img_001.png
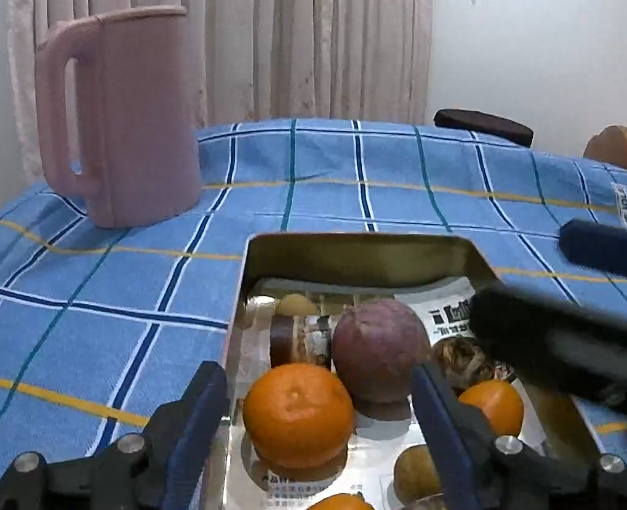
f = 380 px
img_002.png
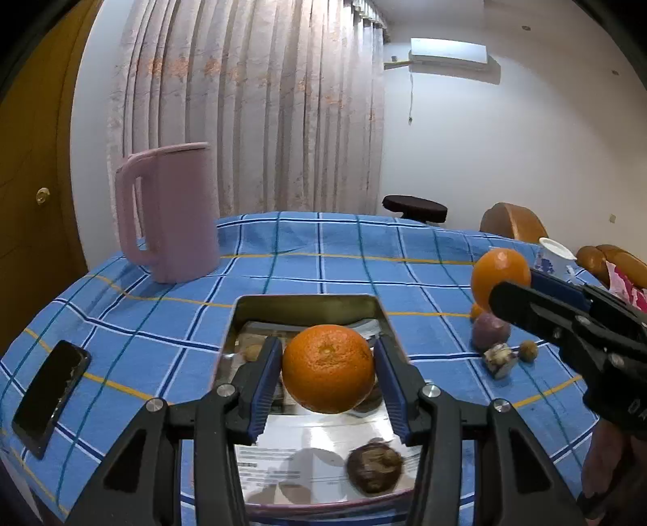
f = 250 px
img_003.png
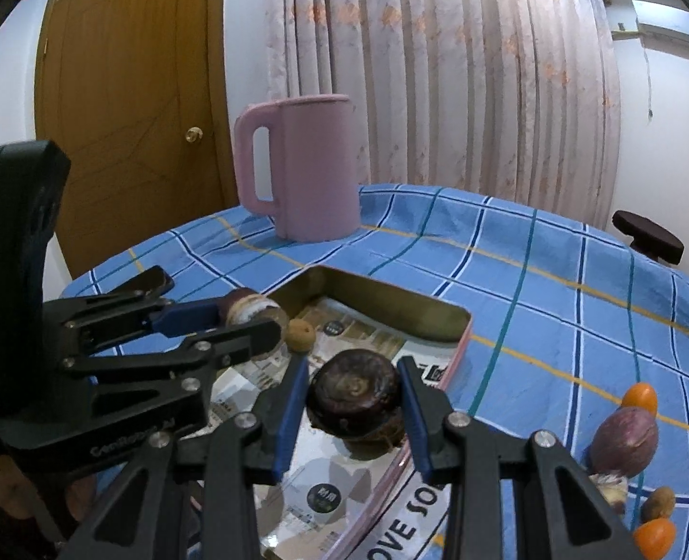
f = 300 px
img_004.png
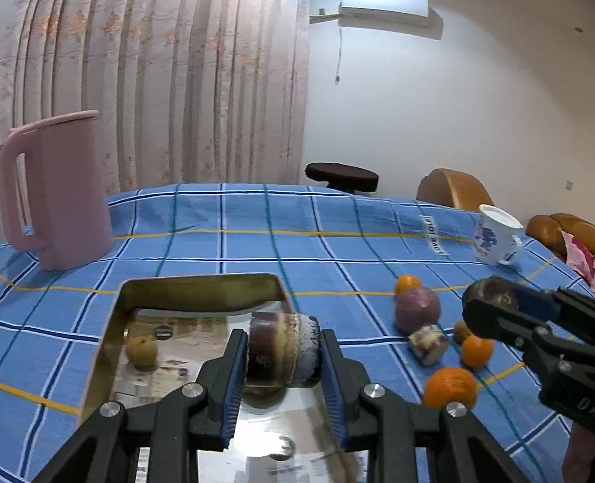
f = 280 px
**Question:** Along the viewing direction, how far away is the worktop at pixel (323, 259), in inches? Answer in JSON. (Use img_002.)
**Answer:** {"result_in": 17.0}

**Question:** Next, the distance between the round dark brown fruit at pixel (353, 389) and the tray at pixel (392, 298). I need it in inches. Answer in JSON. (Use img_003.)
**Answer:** {"result_in": 5.5}

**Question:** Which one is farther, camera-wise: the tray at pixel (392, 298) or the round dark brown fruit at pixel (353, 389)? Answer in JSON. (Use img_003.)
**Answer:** {"result": "tray"}

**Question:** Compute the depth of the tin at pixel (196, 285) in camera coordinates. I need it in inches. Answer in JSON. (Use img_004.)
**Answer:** {"result_in": 9.5}

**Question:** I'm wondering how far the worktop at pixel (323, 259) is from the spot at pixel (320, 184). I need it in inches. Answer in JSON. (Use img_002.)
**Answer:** {"result_in": 55.9}

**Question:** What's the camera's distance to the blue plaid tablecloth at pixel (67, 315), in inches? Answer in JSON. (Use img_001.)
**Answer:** {"result_in": 8.8}

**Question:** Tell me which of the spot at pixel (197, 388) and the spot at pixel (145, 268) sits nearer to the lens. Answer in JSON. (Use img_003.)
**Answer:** {"result": "spot at pixel (197, 388)"}

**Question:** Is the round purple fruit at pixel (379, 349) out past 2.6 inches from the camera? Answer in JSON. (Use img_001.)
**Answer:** {"result": true}

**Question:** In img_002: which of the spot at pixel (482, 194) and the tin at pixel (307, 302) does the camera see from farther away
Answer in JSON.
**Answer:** {"result": "spot at pixel (482, 194)"}

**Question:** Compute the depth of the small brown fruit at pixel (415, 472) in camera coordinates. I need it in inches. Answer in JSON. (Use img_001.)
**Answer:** {"result_in": 5.0}

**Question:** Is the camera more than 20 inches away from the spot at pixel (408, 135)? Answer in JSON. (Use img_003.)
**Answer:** {"result": true}

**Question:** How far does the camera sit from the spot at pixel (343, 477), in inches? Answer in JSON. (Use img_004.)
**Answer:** {"result_in": 5.0}

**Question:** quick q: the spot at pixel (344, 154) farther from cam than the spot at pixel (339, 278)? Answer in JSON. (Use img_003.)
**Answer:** {"result": true}

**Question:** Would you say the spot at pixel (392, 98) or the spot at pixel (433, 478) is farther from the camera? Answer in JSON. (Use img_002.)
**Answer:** {"result": "spot at pixel (392, 98)"}

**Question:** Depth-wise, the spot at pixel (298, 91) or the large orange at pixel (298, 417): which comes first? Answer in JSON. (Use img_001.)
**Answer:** {"result": "large orange at pixel (298, 417)"}

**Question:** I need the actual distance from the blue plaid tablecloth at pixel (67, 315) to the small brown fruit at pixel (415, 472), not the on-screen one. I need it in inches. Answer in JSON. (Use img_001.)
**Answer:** {"result_in": 9.4}

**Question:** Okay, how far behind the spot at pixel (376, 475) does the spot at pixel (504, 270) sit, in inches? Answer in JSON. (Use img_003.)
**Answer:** {"result_in": 7.2}

